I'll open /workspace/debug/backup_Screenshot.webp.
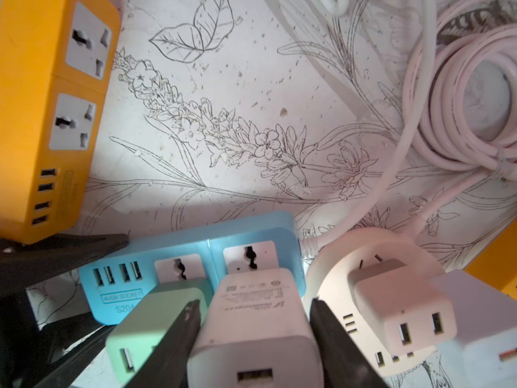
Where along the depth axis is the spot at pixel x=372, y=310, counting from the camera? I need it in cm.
approx. 12.1 cm
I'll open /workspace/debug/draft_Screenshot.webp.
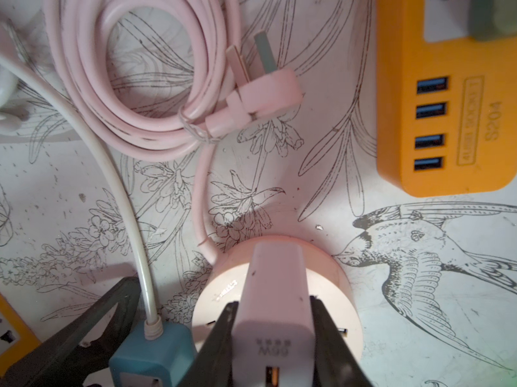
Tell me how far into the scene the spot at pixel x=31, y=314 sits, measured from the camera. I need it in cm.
approx. 21.9 cm
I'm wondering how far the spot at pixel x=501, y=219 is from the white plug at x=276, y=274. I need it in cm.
approx. 14.3 cm
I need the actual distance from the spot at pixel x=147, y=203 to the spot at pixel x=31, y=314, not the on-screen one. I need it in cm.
approx. 17.3 cm
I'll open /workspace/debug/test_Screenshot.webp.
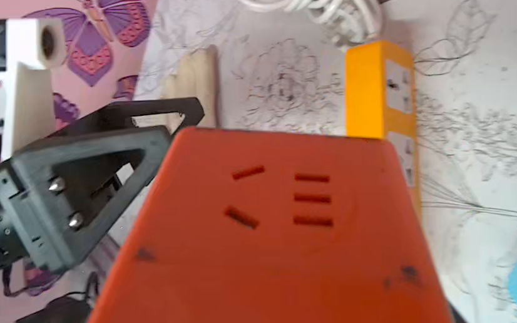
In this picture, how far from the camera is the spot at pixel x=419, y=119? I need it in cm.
approx. 31.9 cm
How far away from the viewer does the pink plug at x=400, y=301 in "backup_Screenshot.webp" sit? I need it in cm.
approx. 11.7 cm
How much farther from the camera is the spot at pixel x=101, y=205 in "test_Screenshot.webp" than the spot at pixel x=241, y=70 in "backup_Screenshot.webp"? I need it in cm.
8.8 cm
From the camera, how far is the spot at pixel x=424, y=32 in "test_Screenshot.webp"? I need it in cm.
approx. 32.1 cm
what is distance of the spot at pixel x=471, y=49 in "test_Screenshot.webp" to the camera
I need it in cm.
approx. 29.2 cm
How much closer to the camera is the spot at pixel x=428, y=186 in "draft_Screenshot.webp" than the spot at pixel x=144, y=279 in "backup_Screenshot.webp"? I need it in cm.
5.3 cm
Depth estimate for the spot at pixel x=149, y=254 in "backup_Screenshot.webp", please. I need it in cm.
approx. 14.6 cm
